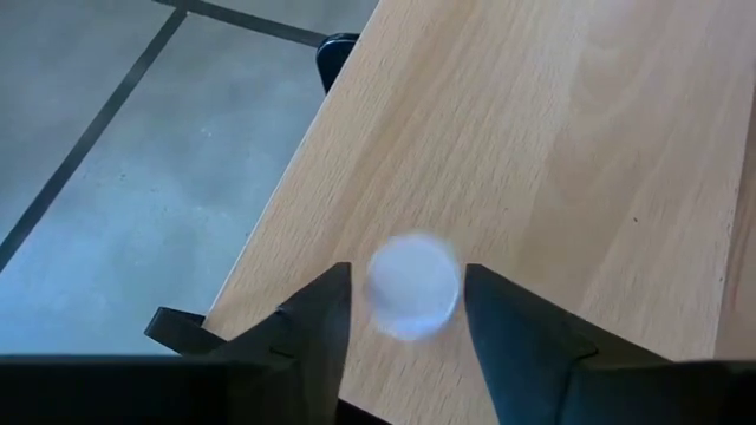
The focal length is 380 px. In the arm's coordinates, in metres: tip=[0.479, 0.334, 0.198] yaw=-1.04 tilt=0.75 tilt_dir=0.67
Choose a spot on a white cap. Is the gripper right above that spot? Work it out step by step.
White cap: pixel (414, 267)
Spot straight below the gripper: (415, 282)
Offset right in the picture ≈ 0.000 m
Offset up in the picture ≈ 0.001 m
Picture right, in the arm's axes = (cos(yaw), sin(yaw)) = (cos(-1.04), sin(-1.04)) = (0.506, -0.862)
Picture up, in the arm's axes = (-sin(yaw), cos(yaw)) = (0.862, 0.506)
Move = offset right · picture right + offset up · picture up = 0.000 · (0.506, -0.862) + 0.001 · (0.862, 0.506) = (0.001, 0.001) m
Goal = tip + move = (0.479, 0.334) + (0.001, 0.001) = (0.480, 0.335) m
Distance to move = √(0.001² + 0.001²) = 0.001 m
Lined up (within 0.02 m)? 0.001 < 0.02, so yes
